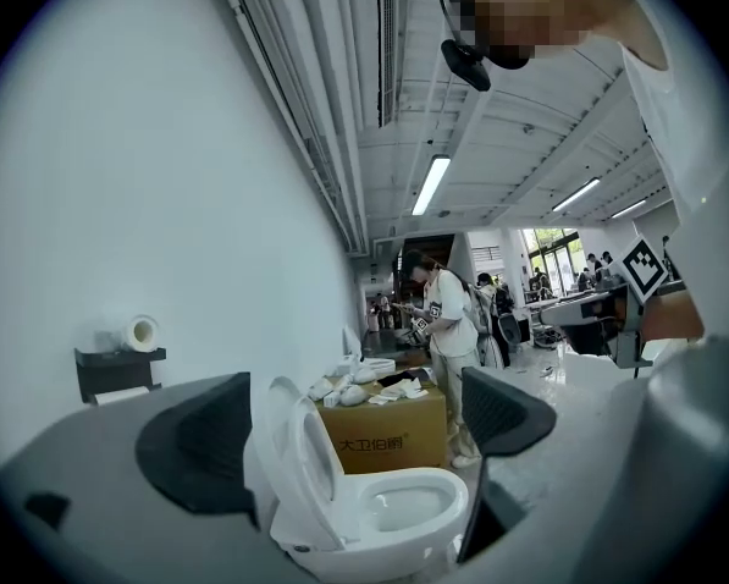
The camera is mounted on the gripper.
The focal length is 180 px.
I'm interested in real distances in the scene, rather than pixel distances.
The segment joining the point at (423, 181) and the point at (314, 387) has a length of 2.37 m.
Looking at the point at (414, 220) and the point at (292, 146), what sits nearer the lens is the point at (292, 146).
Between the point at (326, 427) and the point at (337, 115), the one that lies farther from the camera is the point at (337, 115).
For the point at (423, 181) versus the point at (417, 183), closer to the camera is the point at (423, 181).
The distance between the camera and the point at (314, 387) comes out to 1.07 m.
